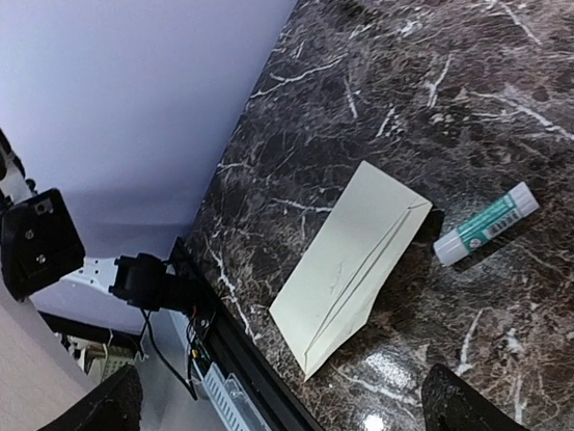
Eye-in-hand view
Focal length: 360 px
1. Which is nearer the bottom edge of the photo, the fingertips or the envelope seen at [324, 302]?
the fingertips
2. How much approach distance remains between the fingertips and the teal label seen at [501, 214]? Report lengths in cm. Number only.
14.0
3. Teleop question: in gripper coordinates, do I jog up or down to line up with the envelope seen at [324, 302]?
down
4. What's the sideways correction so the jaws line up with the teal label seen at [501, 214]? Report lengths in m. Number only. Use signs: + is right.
0.160
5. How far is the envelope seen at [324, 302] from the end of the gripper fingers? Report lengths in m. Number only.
0.280
